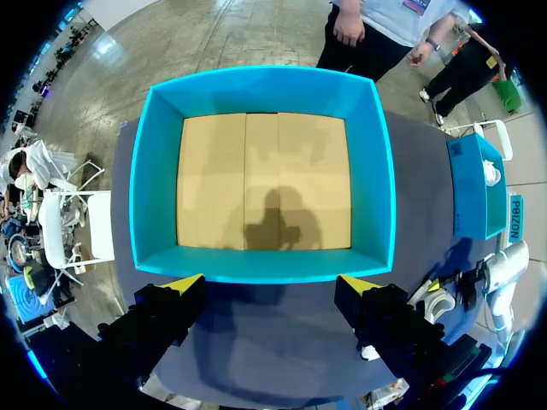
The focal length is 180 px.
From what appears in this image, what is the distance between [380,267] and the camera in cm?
20.6

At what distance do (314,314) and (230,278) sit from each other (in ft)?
0.827

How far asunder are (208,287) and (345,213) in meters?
0.321

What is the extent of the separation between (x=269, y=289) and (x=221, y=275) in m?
0.170

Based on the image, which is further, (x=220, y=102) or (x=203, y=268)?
(x=220, y=102)

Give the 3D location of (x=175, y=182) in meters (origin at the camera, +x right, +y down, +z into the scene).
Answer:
(-0.198, -0.055, 0.331)

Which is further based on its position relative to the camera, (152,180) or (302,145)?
(302,145)

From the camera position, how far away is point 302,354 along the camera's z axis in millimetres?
344

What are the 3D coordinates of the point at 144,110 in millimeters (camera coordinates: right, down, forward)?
(-205, -158, 203)

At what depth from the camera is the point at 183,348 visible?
13.46 inches

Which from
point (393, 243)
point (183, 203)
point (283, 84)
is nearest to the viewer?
point (393, 243)

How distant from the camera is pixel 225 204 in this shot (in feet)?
1.106

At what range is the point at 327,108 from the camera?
309 millimetres

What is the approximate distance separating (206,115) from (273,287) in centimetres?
38.9

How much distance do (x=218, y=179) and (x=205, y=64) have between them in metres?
1.533

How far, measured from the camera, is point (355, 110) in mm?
277

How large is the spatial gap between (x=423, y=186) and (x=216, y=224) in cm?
51.0

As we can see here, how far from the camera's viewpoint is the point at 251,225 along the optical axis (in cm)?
33.7

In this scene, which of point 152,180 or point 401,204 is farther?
point 401,204

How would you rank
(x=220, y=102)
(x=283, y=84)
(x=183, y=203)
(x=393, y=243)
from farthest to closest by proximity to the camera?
(x=183, y=203), (x=220, y=102), (x=283, y=84), (x=393, y=243)

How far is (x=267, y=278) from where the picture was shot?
0.203 metres

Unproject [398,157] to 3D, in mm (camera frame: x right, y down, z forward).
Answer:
(306, -125, 346)

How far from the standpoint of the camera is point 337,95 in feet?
0.850
